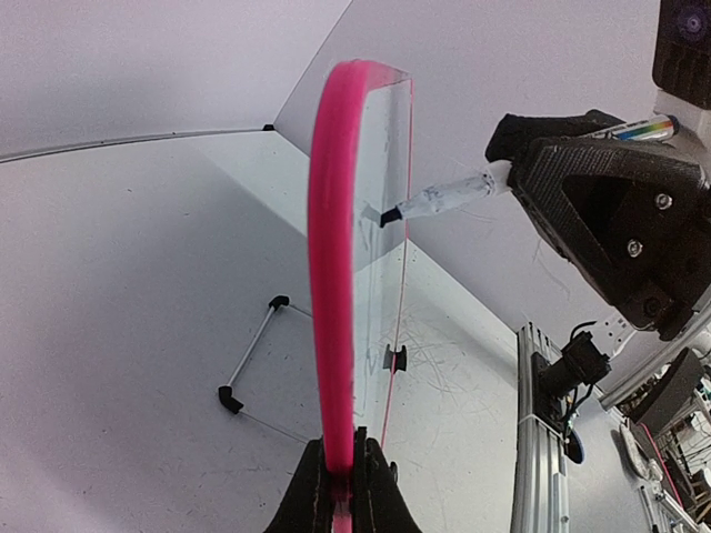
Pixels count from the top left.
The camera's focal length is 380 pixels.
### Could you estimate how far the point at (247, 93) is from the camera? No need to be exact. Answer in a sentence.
The range from the camera to the point at (247, 93) is 27 inches.

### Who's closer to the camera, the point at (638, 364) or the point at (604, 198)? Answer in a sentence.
Between the point at (638, 364) and the point at (604, 198), the one more in the foreground is the point at (604, 198).

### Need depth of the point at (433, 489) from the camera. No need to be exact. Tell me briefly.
The point at (433, 489) sits 13 inches from the camera.

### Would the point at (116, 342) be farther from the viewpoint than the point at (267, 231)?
No.

